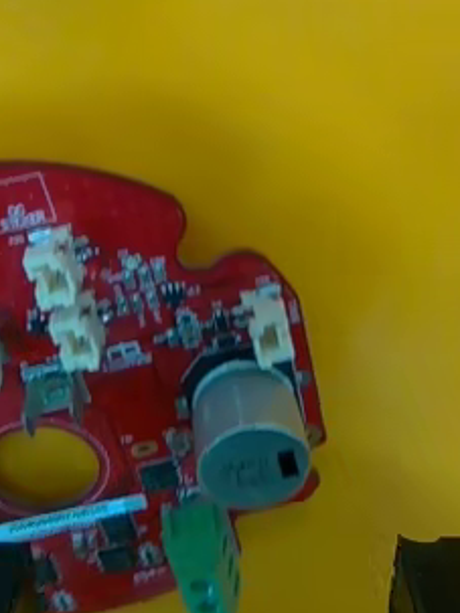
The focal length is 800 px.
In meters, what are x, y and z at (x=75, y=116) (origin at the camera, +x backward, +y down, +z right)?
(-0.115, -0.028, -0.023)

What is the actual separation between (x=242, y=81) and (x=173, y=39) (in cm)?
1.2

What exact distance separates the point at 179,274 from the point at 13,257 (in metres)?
0.023

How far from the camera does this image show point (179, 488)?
0.449 ft

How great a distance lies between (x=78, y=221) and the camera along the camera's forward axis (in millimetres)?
108

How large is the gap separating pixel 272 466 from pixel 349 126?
0.051 metres

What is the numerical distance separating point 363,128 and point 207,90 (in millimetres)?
25

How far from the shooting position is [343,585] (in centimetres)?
15.7

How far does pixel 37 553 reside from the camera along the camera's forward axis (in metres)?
0.142

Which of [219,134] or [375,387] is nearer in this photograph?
[219,134]

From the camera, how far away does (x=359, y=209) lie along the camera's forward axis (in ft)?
0.409

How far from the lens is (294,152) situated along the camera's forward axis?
0.120 metres

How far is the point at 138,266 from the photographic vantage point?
0.370 feet

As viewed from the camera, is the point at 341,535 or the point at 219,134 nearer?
the point at 219,134

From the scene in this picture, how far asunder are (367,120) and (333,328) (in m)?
0.035

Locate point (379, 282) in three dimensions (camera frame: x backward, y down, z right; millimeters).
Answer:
(-130, -4, 24)

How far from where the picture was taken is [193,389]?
0.408 ft

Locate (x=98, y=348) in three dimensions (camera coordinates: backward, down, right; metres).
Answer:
(-0.112, 0.006, -0.018)

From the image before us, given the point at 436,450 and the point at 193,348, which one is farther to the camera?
the point at 436,450

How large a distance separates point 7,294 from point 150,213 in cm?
2.4

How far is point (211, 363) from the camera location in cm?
12.3
